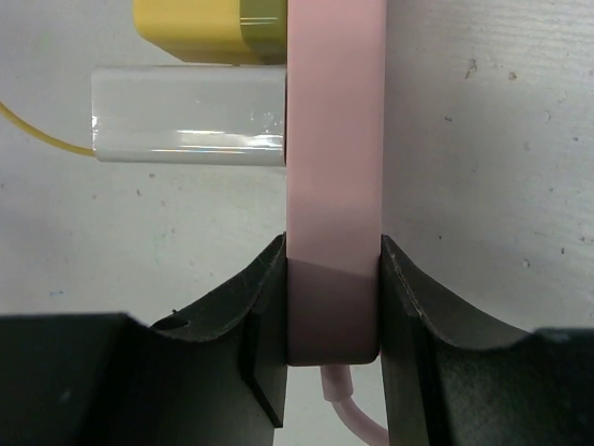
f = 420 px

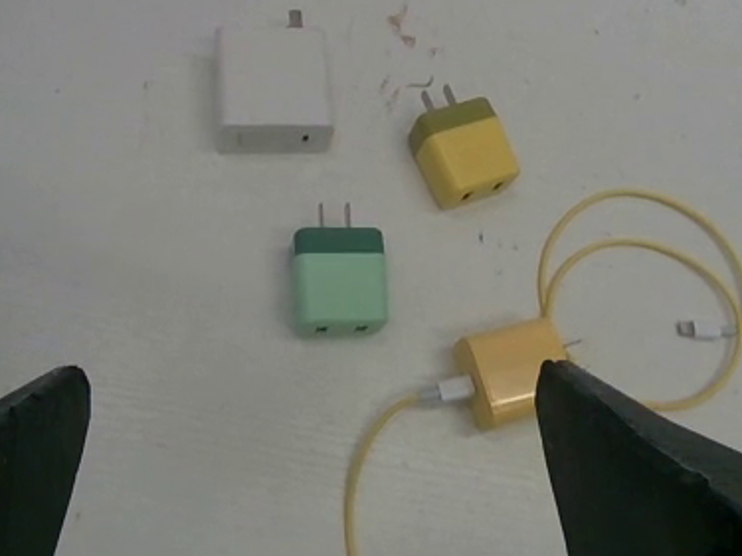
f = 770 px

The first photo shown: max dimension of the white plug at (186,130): 0.051 m.
